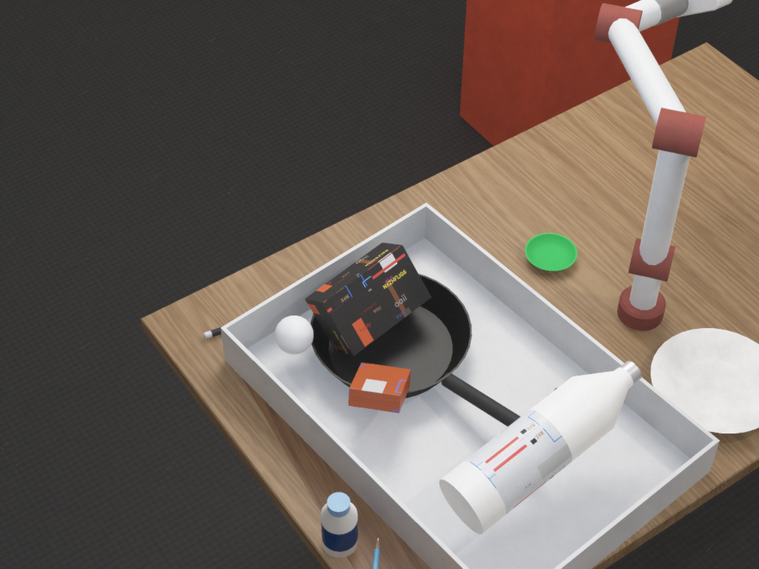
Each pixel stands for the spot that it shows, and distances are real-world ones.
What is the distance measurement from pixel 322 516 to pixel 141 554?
0.87 meters

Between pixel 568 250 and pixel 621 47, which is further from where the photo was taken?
pixel 568 250

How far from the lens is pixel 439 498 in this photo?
190.6 centimetres

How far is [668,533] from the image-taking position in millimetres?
2604

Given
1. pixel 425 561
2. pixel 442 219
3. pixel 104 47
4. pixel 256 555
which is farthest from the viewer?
pixel 104 47

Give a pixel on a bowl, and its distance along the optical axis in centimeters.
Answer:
(551, 252), 221.6 centimeters

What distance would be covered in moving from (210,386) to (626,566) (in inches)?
37.39

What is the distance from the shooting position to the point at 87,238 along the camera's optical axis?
3.11 m

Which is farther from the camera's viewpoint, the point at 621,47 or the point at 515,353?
the point at 515,353

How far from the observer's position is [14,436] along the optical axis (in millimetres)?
2748

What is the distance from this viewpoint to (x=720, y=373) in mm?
2053

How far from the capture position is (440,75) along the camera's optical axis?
3.49 metres

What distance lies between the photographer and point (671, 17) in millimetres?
2048

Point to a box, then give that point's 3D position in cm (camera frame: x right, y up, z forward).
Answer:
(379, 387), at (0.1, -14.3, 192.1)

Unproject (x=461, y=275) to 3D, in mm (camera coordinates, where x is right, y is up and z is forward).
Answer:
(129, 13, 2182)

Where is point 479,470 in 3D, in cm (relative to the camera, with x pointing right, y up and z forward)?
(12.8, -23.9, 178.2)

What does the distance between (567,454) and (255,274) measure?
0.62m

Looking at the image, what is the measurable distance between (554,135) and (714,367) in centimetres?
55.1

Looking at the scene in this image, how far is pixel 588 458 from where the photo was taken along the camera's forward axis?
1951 mm
